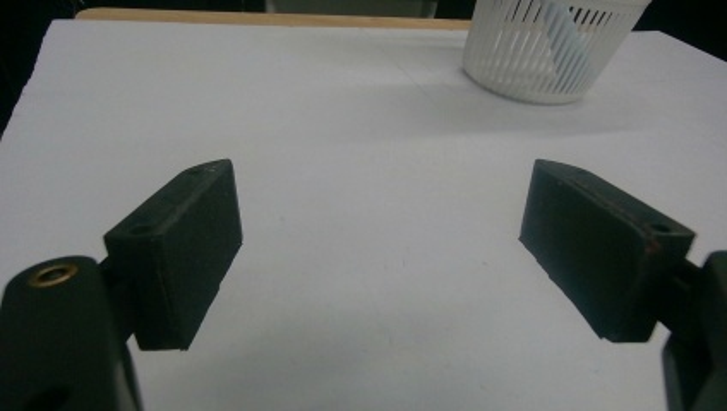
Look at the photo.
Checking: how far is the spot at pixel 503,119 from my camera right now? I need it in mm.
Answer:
306 mm
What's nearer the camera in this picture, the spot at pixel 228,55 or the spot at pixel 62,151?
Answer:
The spot at pixel 62,151
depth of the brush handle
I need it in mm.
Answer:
I can't tell, because I don't see any brush handle.
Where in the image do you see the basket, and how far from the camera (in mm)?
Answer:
547,52, 298 mm
